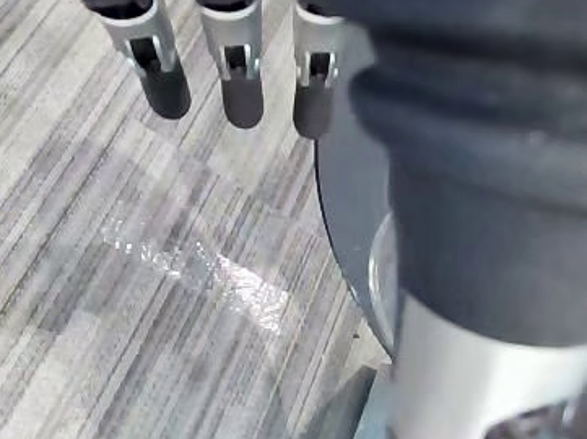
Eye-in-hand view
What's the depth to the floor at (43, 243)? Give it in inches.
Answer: 21.3 in
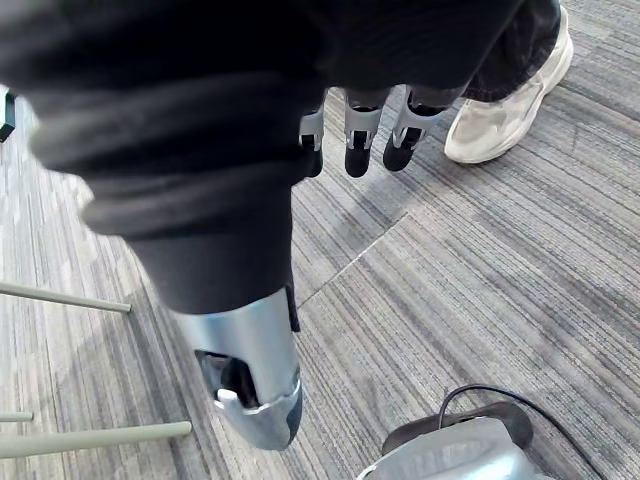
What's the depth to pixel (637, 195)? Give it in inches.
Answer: 16.0 in
